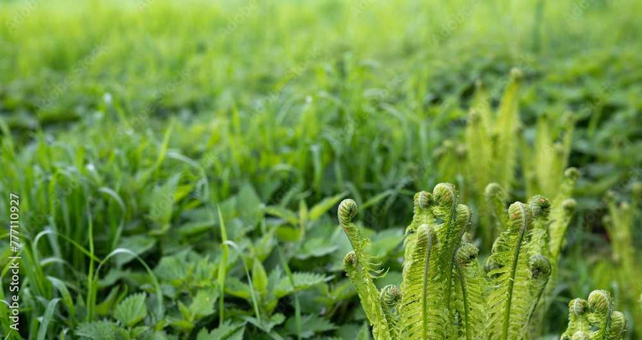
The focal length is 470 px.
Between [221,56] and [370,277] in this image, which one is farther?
[221,56]

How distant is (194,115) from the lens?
327cm

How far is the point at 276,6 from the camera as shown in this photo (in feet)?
17.8

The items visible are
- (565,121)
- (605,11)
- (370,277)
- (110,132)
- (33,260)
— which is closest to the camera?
(370,277)

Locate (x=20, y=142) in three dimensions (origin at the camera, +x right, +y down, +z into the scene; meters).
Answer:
(-1.88, -0.17, 2.98)

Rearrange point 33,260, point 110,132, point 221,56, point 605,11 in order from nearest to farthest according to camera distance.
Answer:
1. point 33,260
2. point 110,132
3. point 221,56
4. point 605,11

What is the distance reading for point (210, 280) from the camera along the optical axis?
1356 mm

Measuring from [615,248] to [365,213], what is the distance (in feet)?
3.12

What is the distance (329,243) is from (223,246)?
350 mm

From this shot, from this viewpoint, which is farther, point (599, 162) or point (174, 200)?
point (599, 162)

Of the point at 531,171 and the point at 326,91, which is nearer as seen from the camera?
the point at 531,171

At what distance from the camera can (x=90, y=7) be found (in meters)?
5.22

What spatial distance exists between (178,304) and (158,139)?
5.01 ft

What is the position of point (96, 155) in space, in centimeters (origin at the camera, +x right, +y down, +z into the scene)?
(-98, -6, 207)

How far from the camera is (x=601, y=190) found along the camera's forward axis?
2369mm

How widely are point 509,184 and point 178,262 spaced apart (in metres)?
1.41

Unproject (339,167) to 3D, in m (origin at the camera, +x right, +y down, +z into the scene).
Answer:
(0.08, -0.01, 2.12)

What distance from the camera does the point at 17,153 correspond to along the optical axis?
271cm

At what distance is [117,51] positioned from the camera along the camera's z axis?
417 centimetres

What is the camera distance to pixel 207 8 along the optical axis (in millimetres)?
5203

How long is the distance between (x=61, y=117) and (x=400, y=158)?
237 centimetres

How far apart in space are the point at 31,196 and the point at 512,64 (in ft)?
10.6

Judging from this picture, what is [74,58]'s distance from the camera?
13.6ft
